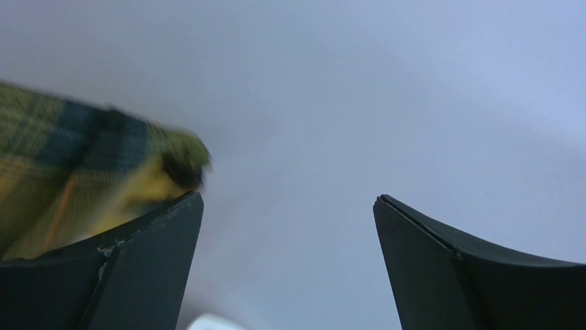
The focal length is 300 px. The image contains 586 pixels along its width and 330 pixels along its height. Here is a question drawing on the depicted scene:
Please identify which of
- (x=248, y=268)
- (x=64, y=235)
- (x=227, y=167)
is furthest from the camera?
(x=248, y=268)

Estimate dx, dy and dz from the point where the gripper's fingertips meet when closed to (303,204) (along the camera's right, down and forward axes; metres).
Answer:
(0.013, 0.018, 0.114)

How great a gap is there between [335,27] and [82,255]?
16.8 cm

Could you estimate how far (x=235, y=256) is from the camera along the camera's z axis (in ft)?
1.010

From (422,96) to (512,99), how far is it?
0.218 feet

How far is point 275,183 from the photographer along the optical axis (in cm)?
24.9

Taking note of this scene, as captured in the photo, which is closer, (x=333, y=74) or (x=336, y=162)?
(x=333, y=74)

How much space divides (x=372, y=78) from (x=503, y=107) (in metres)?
0.103

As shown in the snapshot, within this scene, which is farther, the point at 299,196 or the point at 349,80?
the point at 299,196

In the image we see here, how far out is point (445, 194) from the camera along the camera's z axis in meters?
0.257

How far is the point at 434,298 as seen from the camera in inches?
3.41

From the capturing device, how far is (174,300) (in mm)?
115

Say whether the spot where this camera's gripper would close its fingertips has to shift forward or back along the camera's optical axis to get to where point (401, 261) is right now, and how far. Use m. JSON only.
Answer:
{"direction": "back", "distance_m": 0.038}

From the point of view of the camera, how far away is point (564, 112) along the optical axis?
0.218m

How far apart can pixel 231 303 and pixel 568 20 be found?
40.3 centimetres

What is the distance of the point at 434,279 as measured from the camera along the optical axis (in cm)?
8.7

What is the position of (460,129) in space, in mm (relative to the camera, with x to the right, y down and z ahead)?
(129, -26, 222)

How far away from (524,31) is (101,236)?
0.815 feet

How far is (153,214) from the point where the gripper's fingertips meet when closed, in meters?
0.065

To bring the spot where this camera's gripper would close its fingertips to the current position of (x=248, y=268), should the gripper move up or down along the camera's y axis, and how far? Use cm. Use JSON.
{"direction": "down", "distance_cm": 9.7}

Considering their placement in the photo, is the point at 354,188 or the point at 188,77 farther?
the point at 354,188

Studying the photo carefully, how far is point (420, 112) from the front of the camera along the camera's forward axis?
0.699ft

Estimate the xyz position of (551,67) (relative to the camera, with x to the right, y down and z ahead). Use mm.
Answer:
(178, -65, 198)

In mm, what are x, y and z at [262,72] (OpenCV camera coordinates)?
(-17, -60, 192)

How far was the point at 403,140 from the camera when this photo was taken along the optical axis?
0.227 m

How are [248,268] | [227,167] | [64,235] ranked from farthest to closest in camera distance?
[248,268]
[227,167]
[64,235]

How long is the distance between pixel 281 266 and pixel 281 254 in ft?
0.074
